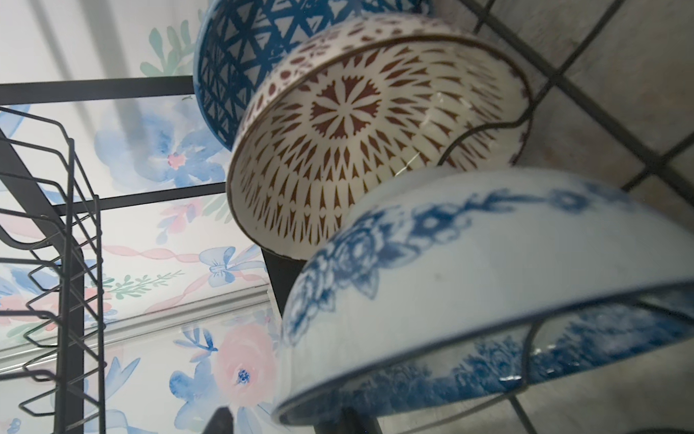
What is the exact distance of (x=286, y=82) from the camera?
97 mm

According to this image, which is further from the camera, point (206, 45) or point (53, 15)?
point (53, 15)

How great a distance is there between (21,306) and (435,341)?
64.4 cm

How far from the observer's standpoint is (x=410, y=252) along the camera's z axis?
0.069m

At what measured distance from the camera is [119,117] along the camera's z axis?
0.969 feet

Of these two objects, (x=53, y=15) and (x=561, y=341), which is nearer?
(x=561, y=341)

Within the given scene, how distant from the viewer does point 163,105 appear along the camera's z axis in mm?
306

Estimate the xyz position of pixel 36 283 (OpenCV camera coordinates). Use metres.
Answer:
(-0.431, 0.087, 0.402)

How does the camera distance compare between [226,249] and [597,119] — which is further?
[226,249]

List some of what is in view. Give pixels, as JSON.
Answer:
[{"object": "raised slotted basket", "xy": [70, 243]}]

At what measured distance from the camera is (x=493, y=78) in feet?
0.409

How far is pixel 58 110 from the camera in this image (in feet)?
0.872

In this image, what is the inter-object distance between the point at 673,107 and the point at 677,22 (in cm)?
2.0

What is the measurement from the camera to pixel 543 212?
6.9 cm

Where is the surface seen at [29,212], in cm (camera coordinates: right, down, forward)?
(-23.2, -0.4, 21.3)

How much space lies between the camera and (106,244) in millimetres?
418

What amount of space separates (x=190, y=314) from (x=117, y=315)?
0.432 feet

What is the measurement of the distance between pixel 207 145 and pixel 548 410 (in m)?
0.350
